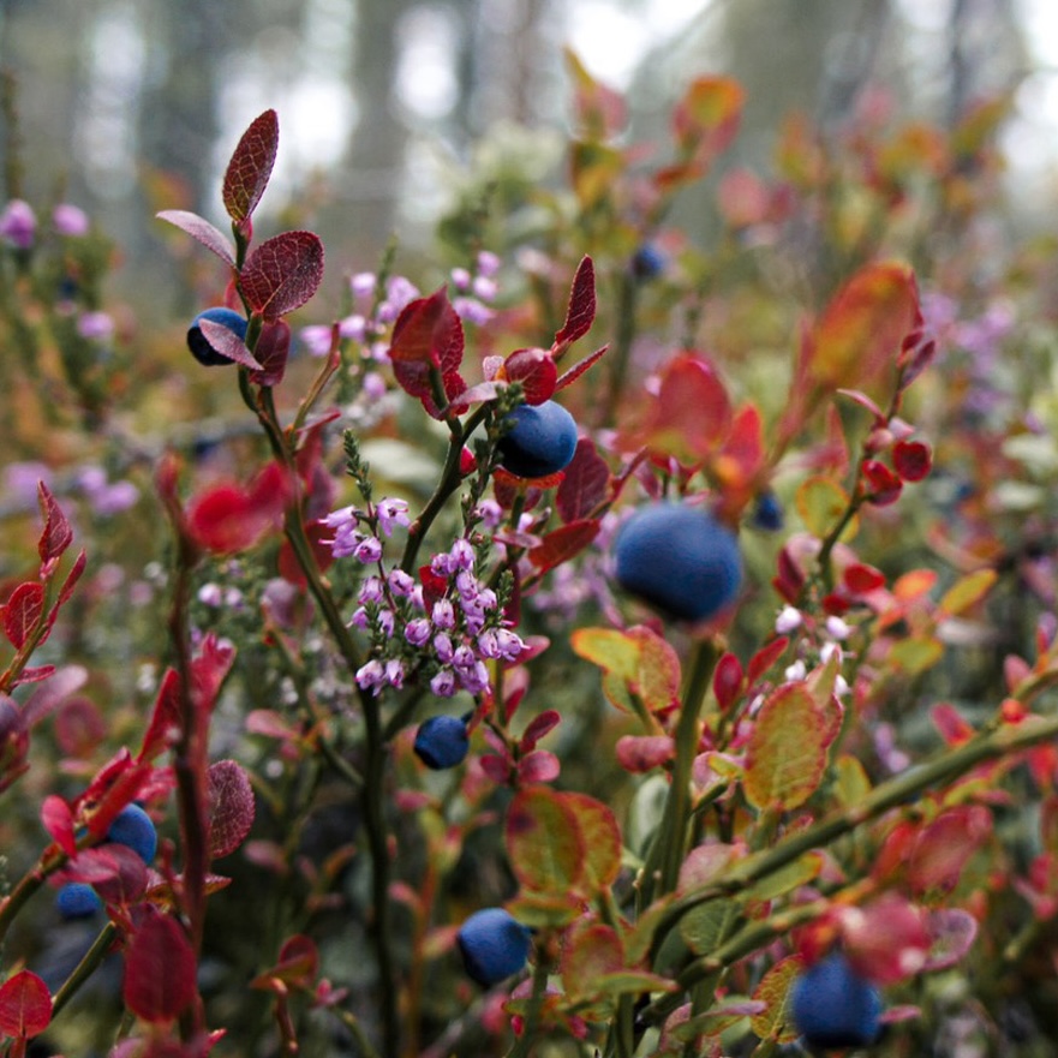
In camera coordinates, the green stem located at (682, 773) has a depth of 4.5 inches.
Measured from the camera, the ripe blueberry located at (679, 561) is 3.7 inches away.
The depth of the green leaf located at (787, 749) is 4.4 inches.
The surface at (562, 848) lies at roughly 4.2 inches from the camera.
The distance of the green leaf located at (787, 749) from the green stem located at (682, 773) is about 0.3 inches.
